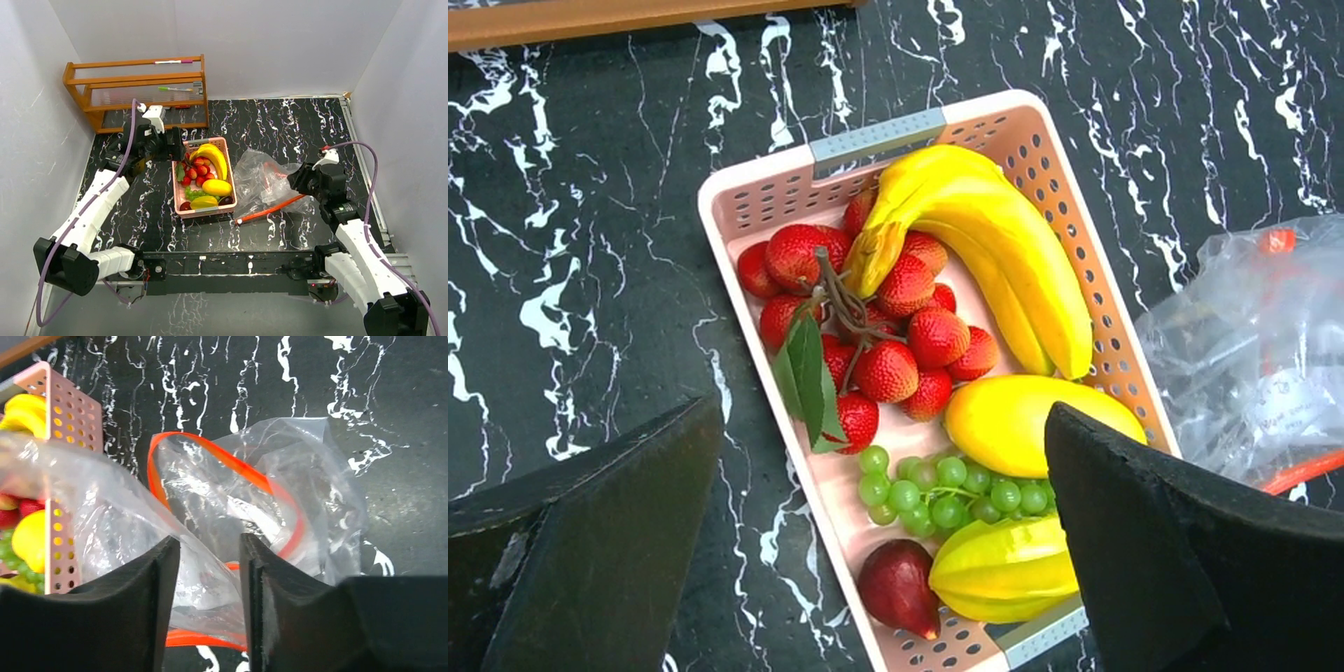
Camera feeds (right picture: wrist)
(1) Which of the banana at pixel (994, 238) and point (1108, 443) is at the greater distance from the camera?
Solution: the banana at pixel (994, 238)
(2) Kindly provide the distance between the banana at pixel (994, 238) and point (676, 41). Roughly is fine.
Solution: 246 millimetres
(3) What distance separates point (1108, 103) from point (614, 525)? Roughly is fine.
Solution: 463 millimetres
(4) distance from camera to the dark fig at pixel (899, 584)? Roughly is fine.
Solution: 315 millimetres
(5) What's the depth to the green leaf at pixel (808, 378)? Roughly is fine.
Solution: 285 millimetres
